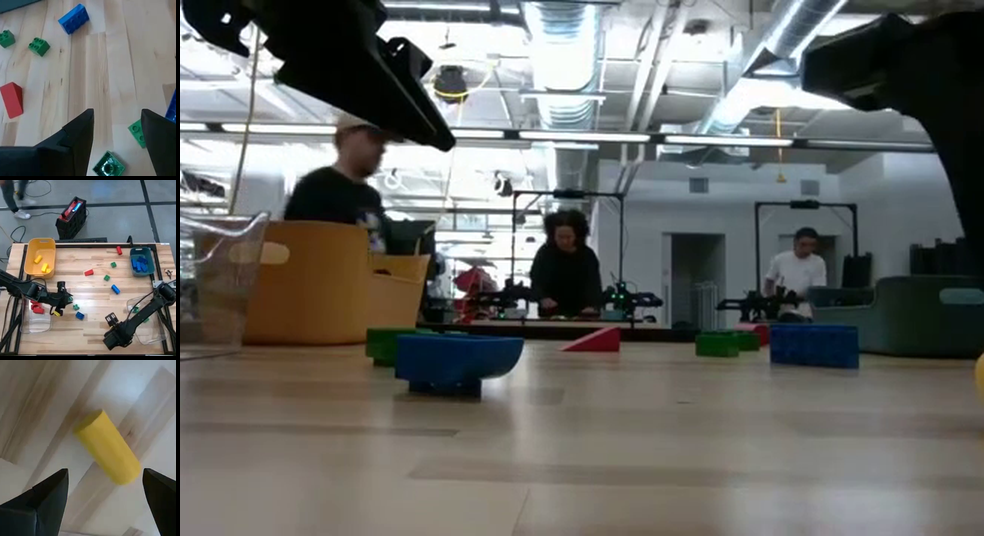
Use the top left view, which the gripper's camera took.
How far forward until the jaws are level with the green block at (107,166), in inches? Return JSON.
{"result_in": 2.5}

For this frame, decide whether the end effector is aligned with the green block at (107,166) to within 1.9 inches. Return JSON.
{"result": false}

